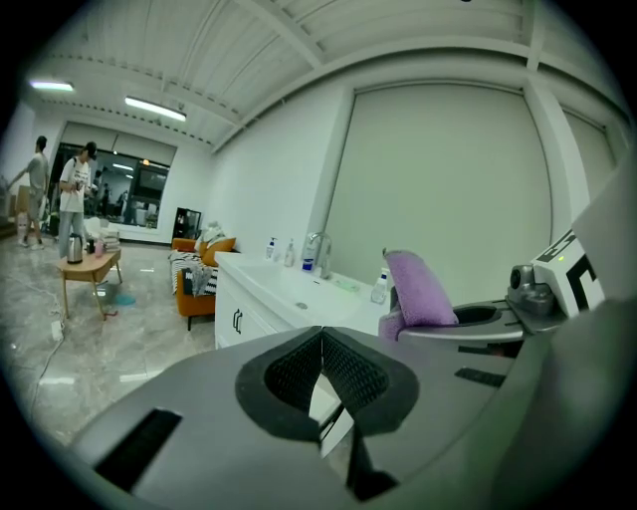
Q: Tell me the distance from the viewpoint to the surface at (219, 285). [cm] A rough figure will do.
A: Its depth is about 80 centimetres.
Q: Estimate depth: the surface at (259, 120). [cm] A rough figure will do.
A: Looks like 187 centimetres.
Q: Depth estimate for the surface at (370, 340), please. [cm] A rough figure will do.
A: Close to 8 centimetres.
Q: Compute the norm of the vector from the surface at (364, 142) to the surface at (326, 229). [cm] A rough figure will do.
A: Estimated: 77 centimetres.
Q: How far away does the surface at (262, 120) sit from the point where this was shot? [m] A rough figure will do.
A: About 1.81 metres from the camera.
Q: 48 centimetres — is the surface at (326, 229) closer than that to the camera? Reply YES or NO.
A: NO
